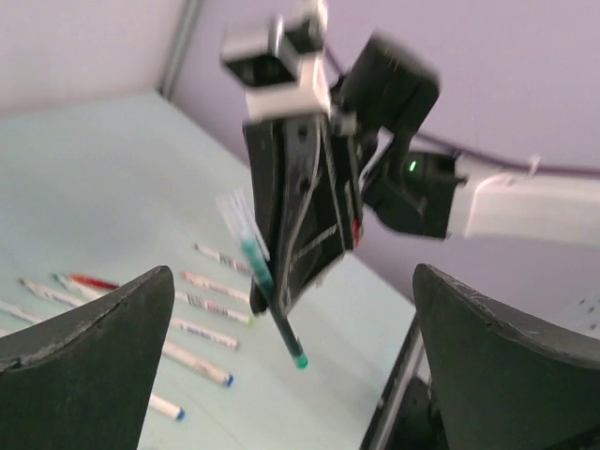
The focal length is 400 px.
Input: What's the distance from my viewpoint to point (418, 425)? Round it. Tell me briefly.
Output: From the viewpoint of this photo, point (418, 425) is 22 inches away.
Input: Given point (45, 307) and point (547, 131), return the one closer to the camera. Tell me briefly.
Output: The nearer to the camera, of point (45, 307) and point (547, 131), is point (45, 307).
Input: closer one? point (441, 322) / point (49, 191)
Tell me briefly.
Output: Comparing point (441, 322) with point (49, 191), the nearer to the camera is point (441, 322).
Input: What's the distance to point (9, 117) from the camera position? Round it. Tell me briefly.
Output: From where the picture was taken, point (9, 117) is about 24 inches away.
Input: From this vantage point, how far off is point (326, 350)? Round it. Tell me briefly.
Output: Point (326, 350) appears at a camera distance of 23 inches.
Input: Between point (418, 425) and point (45, 307), what's the distance? Round it. Tell me briefly.
Output: Point (418, 425) and point (45, 307) sit about 19 inches from each other.
Input: How far off is point (441, 322) from point (326, 350)? Round it. Tell me briefly.
Output: A string stretched from point (326, 350) to point (441, 322) would measure 20 inches.
